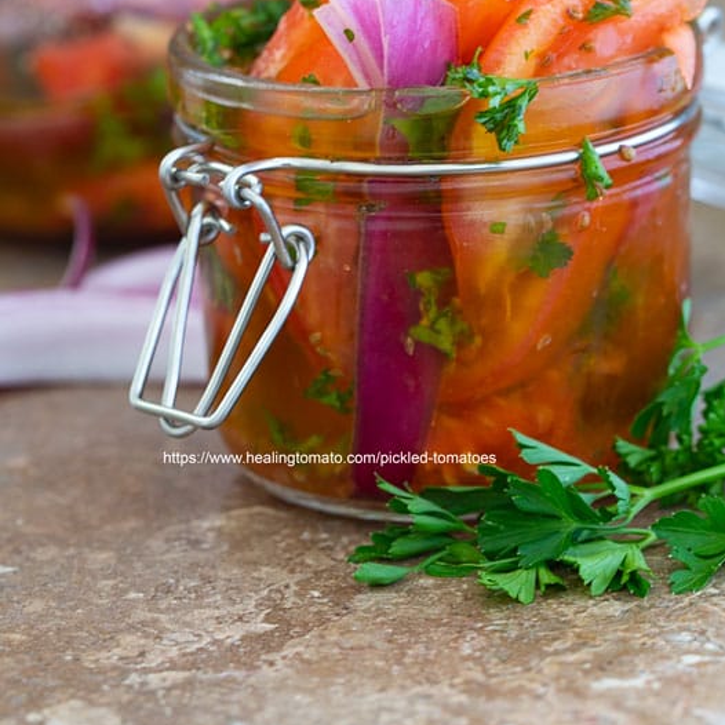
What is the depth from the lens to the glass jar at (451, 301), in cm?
58.8
